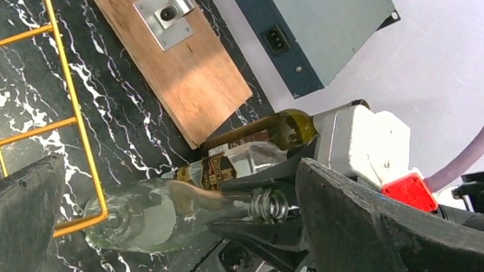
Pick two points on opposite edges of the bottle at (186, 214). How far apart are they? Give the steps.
Actual size ≈ 6.1 cm
Endpoints: (186, 182), (186, 244)
Apparent size = 244 - 182 = 62 px
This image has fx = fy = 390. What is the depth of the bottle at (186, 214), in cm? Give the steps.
Depth = focal length * actual size / apparent size = 390 * 6.1 / 62 = 38.4 cm
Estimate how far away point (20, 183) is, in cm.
11.0
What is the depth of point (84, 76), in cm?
58.7
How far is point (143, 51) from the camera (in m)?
0.664
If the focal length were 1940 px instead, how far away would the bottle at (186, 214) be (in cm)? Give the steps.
Depth = focal length * actual size / apparent size = 1940 * 6.1 / 62 = 190.9 cm
